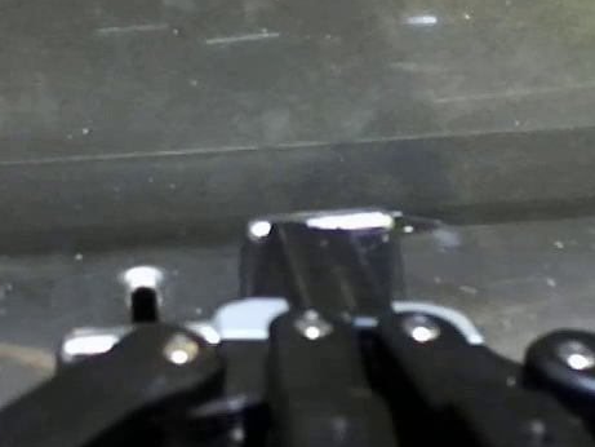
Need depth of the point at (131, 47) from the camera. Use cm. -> 22.3 cm
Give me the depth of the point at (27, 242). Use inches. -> 9.5 in
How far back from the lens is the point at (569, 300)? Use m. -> 0.196 m
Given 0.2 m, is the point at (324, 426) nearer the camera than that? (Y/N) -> Y
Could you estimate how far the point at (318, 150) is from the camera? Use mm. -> 245 mm
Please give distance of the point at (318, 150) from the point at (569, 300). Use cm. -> 7.6 cm
